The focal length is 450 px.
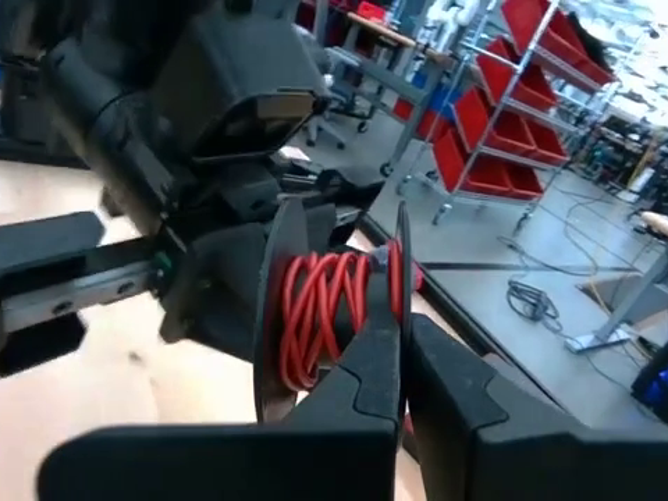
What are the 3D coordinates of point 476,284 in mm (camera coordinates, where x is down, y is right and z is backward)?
(193, 811, -2509)

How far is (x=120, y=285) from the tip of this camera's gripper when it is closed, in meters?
0.105

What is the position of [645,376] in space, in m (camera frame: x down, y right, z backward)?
(0.608, 1.502, -2.069)

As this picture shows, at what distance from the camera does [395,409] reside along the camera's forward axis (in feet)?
0.203

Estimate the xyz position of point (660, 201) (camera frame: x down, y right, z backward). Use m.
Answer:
(-0.544, 3.582, -4.703)

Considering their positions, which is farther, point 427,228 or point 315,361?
point 427,228

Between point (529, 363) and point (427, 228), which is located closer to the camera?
point (529, 363)

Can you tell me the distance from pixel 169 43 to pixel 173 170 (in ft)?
0.202

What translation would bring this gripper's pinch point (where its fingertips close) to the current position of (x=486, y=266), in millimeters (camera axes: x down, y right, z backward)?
(81, 940, -2662)

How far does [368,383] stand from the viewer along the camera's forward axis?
0.225 feet

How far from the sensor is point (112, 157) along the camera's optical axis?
19.3 centimetres

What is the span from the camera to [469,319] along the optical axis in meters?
0.483

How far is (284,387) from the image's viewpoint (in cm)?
11.6

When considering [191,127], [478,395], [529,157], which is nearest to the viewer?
[478,395]

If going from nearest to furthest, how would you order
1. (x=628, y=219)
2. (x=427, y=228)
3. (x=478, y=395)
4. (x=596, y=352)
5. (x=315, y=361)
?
1. (x=478, y=395)
2. (x=315, y=361)
3. (x=596, y=352)
4. (x=427, y=228)
5. (x=628, y=219)

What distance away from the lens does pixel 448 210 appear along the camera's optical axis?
10.529 ft

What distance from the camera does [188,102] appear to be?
160mm

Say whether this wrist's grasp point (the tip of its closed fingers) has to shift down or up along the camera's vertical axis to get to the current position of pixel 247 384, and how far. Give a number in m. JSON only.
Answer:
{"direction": "down", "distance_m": 0.076}

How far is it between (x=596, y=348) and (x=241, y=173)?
8.859 ft

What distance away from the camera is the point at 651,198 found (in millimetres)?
4751

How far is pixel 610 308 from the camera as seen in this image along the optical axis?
2.906 meters

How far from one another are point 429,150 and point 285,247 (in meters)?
3.496

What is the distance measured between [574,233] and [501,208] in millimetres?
797

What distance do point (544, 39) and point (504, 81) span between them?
1.061 ft

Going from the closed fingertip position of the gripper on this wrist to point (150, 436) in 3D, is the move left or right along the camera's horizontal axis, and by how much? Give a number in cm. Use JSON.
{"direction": "left", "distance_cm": 3.1}

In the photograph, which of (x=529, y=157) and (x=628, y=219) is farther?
(x=628, y=219)

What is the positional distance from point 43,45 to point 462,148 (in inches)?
118.99
